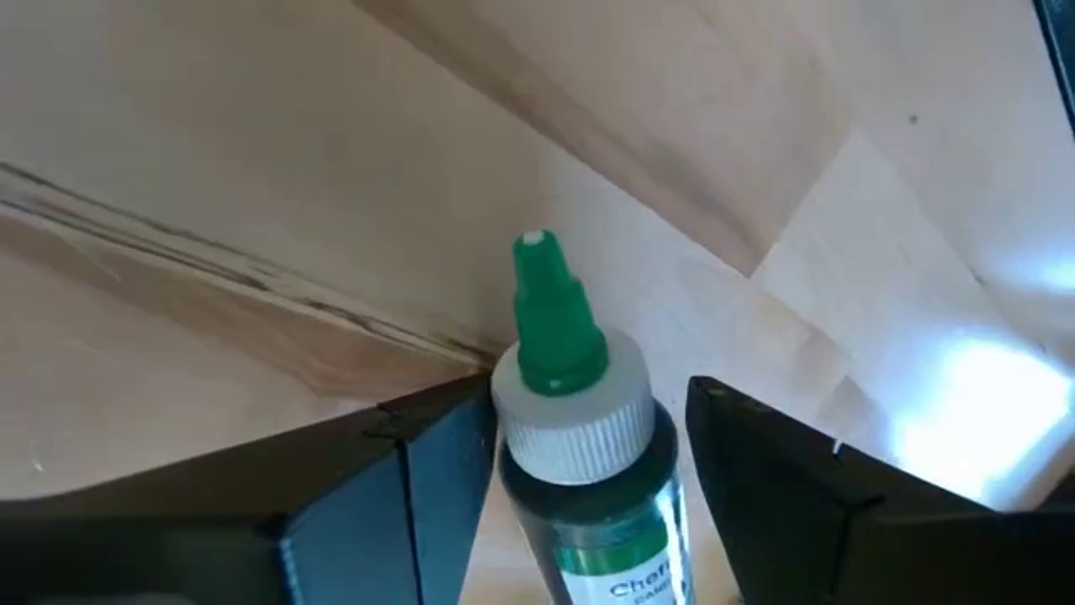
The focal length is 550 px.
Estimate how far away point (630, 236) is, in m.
0.108
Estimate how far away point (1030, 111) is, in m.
0.156
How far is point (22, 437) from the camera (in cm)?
7.4
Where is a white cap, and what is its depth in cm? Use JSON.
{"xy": [580, 434], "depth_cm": 8.3}
